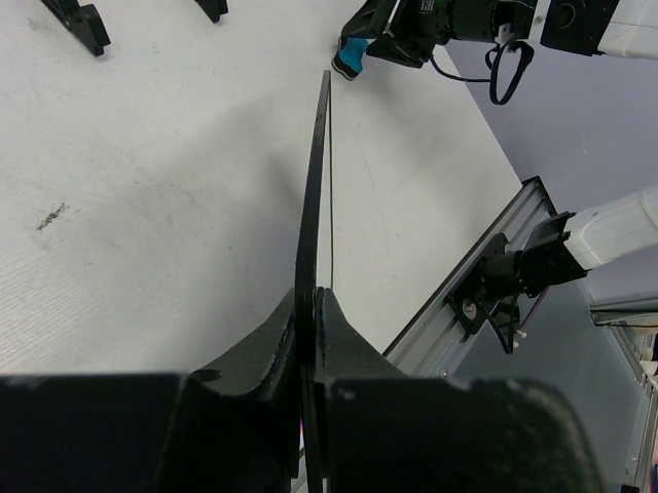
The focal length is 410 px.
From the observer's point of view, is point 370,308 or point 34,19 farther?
point 370,308

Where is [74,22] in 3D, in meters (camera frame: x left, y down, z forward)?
(0.217, -0.197, 0.343)

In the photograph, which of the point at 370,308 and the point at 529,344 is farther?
the point at 529,344

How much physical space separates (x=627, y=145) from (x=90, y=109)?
31.30 inches

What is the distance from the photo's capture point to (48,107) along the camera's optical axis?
1.080ft

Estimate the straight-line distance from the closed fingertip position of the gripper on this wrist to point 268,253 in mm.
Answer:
271

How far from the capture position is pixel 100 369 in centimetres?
30.5

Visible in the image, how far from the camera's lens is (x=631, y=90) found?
64.4 centimetres

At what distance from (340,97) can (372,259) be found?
0.221 meters

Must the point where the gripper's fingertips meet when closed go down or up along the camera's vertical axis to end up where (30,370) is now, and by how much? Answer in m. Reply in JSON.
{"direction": "down", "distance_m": 0.067}

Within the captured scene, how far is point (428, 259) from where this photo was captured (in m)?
0.557

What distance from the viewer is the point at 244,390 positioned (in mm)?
62

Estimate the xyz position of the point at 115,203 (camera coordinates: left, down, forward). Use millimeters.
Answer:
(179, -40, 341)

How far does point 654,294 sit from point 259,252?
2.536 ft

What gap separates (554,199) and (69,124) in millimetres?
817

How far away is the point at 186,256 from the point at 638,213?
46.9 cm

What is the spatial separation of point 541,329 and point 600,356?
0.711ft

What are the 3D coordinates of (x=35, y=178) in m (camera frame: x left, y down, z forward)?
(0.227, -0.057, 0.311)

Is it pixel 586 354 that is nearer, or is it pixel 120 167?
pixel 120 167

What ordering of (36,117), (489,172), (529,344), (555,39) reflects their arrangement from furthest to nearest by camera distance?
(489,172)
(529,344)
(555,39)
(36,117)

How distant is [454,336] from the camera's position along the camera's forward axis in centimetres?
55.4

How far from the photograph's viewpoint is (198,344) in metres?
0.352

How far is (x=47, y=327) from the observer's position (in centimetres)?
29.2

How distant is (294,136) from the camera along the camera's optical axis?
0.472 metres

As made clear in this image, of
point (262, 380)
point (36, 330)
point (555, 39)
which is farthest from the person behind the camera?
point (555, 39)

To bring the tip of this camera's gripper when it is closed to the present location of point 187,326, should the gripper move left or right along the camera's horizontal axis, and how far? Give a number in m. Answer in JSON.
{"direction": "left", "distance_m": 0.116}

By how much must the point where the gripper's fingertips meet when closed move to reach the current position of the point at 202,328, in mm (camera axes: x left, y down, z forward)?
(105, 51, 207)
